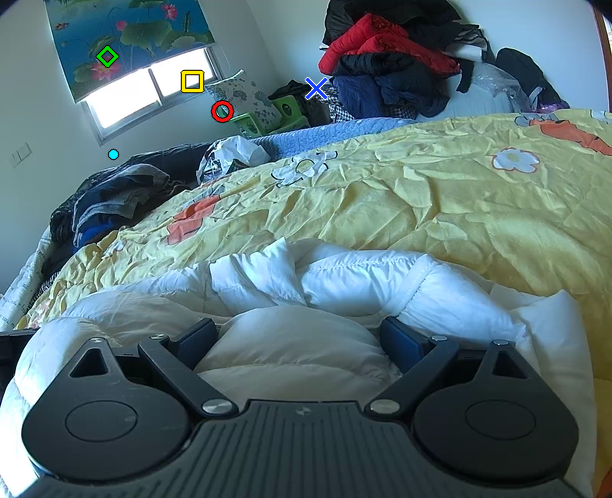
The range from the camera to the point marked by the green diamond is 1.3 m.
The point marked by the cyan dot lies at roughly 1.6 m from the camera.
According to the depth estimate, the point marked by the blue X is 1.3 m from the camera.
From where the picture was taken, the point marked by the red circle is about 1.8 m away.
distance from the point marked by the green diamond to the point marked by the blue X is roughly 1.6 m
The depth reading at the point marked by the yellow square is 1.9 m.
